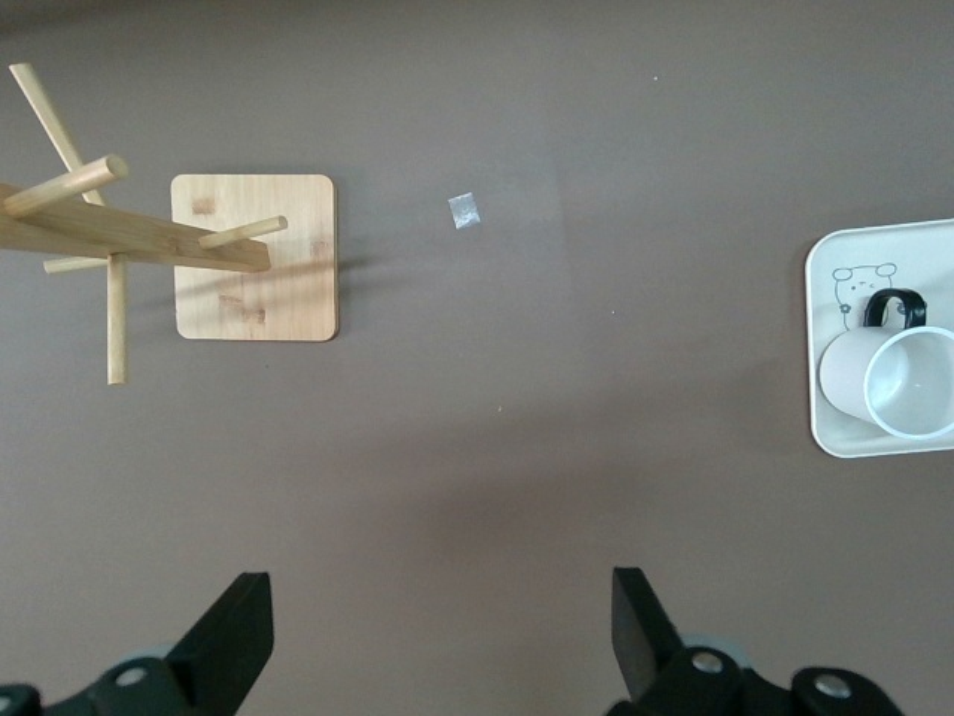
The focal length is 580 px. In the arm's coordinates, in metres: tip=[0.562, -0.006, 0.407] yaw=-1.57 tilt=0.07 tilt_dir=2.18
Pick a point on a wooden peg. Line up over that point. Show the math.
Wooden peg: pixel (100, 172)
Where the gripper would land: (494, 374)
Error right in the picture ≈ -0.149 m
Error up in the picture ≈ 0.134 m
Picture right, in the arm's axes = (cos(yaw), sin(yaw)) = (cos(-1.57), sin(-1.57)) = (0.001, -1.000)
Picture up, in the arm's axes = (-sin(yaw), cos(yaw)) = (1.000, 0.001)
Move = error right × picture right + error up × picture up = -0.149 × (0.001, -1.000) + 0.134 × (1.000, 0.001) = (0.134, 0.149) m
Goal = tip + move = (0.562, -0.006) + (0.134, 0.149) = (0.696, 0.143) m
Length of the move = √(0.134² + 0.149²) = 0.200 m
Already lined up (within 0.02 m)? 0.200 ≥ 0.02, so no
